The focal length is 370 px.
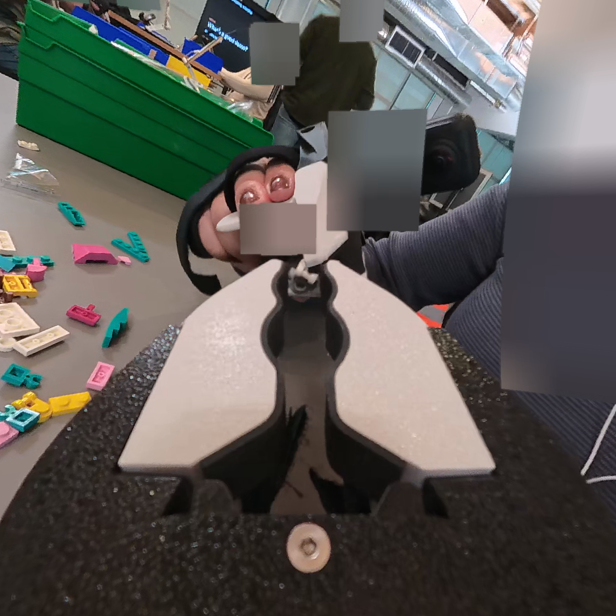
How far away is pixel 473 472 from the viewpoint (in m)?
0.065

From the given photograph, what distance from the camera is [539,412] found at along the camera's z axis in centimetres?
27.3

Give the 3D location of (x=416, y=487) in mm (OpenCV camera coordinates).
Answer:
(18, 30, 64)

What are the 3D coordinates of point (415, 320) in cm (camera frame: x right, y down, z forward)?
(2.9, 0.3, 9.8)

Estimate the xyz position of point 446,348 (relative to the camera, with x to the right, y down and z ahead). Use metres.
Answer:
(0.033, 0.009, 0.089)

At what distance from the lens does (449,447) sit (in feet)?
0.223

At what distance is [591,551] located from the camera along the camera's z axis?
0.180 ft

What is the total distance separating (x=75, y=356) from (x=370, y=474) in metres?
0.180

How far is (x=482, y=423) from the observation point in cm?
7.2

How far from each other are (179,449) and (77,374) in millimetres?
151

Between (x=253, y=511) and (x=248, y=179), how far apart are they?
159mm

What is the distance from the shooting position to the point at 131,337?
0.226m

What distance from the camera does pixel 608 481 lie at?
0.233 metres

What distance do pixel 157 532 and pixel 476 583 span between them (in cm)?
4.2

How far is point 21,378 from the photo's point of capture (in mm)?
162

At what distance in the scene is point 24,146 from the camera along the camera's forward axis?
371 millimetres
